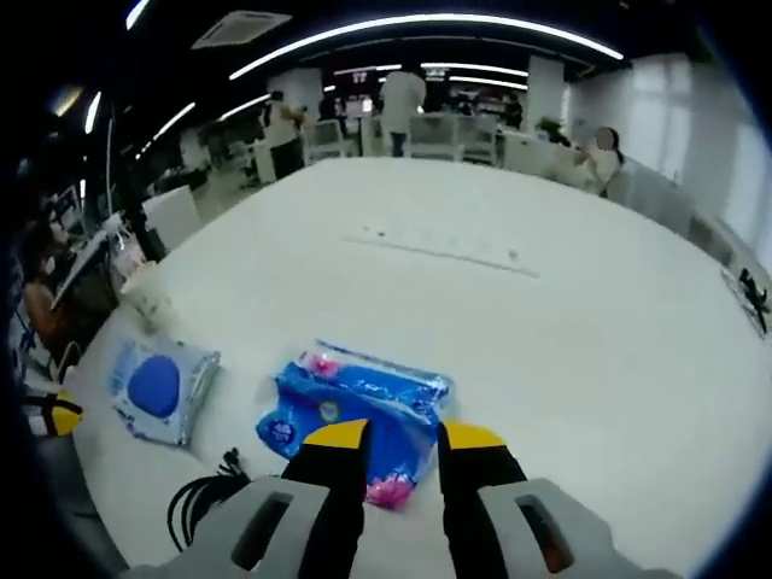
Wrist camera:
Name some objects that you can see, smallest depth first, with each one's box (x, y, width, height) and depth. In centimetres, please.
blue wipes package: [256, 341, 199, 168]; 17.0 cm
white chair: [407, 113, 54, 47]; 195.9 cm
green potted plant: [536, 116, 26, 19]; 223.7 cm
white chair: [303, 119, 44, 46]; 227.8 cm
white chair: [457, 116, 40, 50]; 231.8 cm

